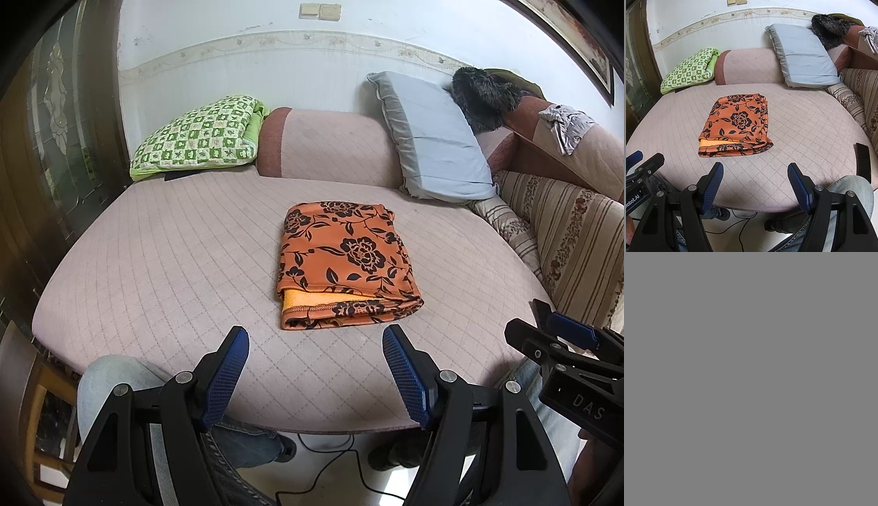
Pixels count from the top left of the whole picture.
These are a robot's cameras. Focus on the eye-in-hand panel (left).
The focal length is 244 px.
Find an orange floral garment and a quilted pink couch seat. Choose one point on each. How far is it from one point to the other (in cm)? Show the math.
Orange floral garment: at (343, 265), depth ≈ 44.4 cm
Quilted pink couch seat: at (163, 249), depth ≈ 52.3 cm
Offset across the image ≈ 42.7 cm
Depth offset = 52.3 - 44.4 = 7.9 cm
Distance = √(offset across the image² + depth offset²) = √(42.7² + 7.9²) = 43.4 cm
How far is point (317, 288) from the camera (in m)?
0.407
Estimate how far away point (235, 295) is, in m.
0.436
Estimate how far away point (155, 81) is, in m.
0.783
